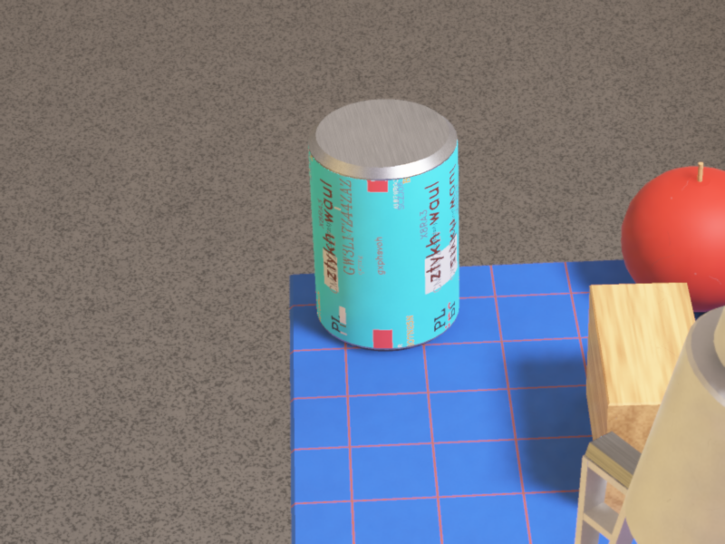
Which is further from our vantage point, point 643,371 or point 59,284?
point 59,284

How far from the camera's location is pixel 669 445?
23.74 inches

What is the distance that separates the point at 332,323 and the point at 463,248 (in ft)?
5.565

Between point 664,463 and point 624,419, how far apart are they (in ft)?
1.188

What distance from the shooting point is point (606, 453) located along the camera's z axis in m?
0.654

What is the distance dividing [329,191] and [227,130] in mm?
2017

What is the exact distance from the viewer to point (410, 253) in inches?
42.25

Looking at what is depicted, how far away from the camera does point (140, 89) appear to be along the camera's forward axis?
317.2cm

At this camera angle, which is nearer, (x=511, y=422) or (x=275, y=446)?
(x=511, y=422)

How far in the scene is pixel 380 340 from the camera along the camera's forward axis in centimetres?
110.1

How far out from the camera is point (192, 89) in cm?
316.7

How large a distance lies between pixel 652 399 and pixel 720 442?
38.0cm

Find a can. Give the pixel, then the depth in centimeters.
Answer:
(385, 223), 106.1 centimeters

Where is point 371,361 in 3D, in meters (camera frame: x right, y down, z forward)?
(0.004, 0.045, 1.103)

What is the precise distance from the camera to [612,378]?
976 millimetres

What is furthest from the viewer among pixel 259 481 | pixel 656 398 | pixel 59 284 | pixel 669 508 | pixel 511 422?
pixel 59 284

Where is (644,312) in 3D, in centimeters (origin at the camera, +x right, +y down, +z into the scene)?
(13.2, 1.9, 101.8)

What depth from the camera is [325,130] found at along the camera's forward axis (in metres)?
1.078
